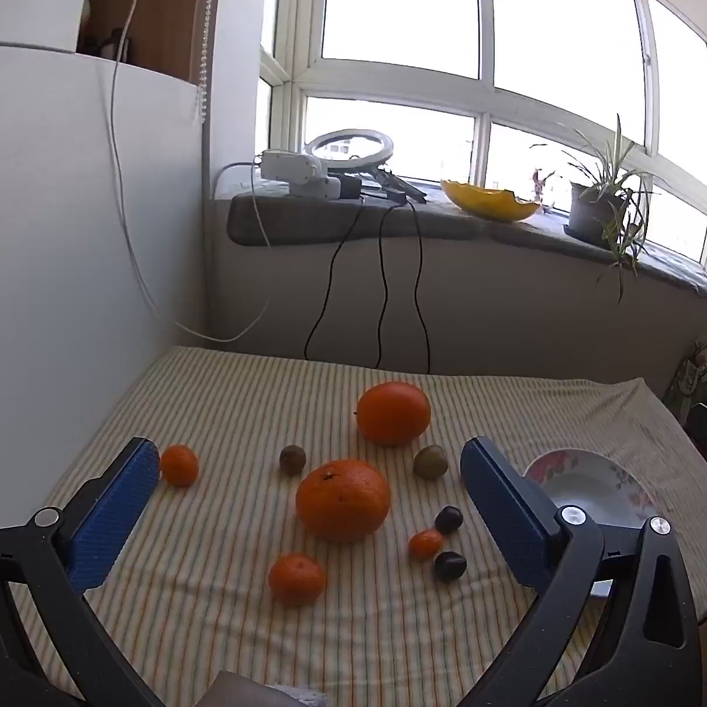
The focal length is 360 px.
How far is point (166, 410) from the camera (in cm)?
37.6
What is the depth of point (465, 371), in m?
0.64
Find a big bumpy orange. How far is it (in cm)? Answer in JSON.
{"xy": [342, 502], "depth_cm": 23.4}
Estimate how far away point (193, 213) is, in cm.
53.5
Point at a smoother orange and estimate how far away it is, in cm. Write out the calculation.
Location: (394, 412)
Endpoints: (393, 381), (393, 445)
Apparent size = 445 − 381 = 64 px
True size ≈ 6.3 cm
Depth = focal length × true size ÷ apparent size = 360 × 6.3 ÷ 64 = 35.4 cm
